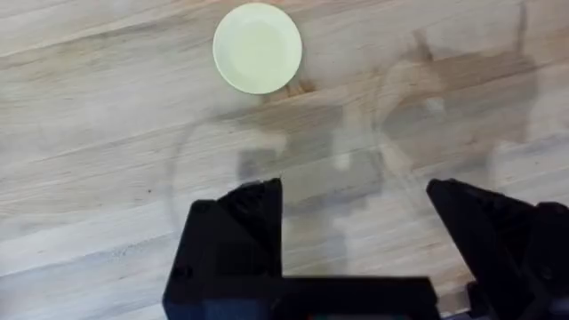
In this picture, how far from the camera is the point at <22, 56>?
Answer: about 41.4cm
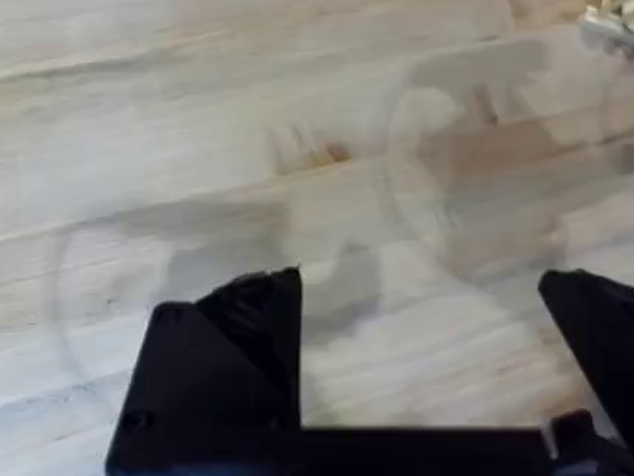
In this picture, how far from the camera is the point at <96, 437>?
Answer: about 46.7cm
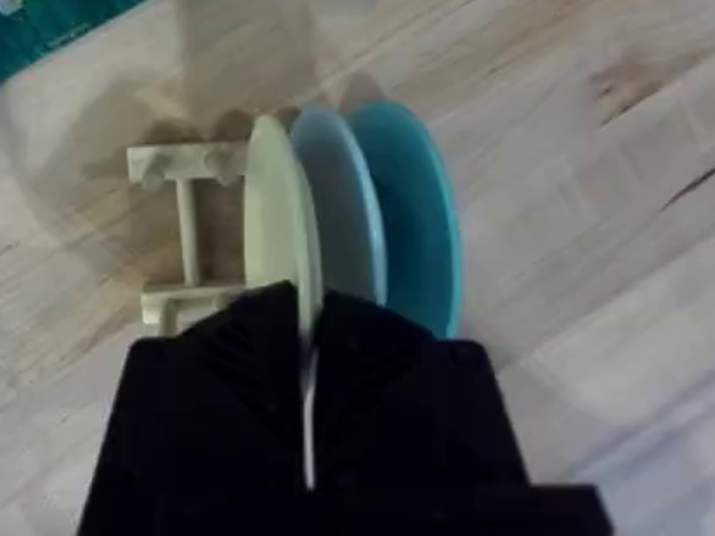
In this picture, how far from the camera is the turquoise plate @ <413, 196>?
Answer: about 21.7cm
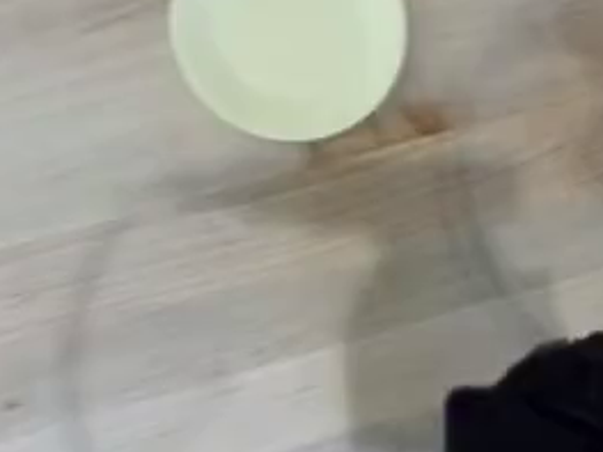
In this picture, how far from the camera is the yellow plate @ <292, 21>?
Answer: about 43.1cm
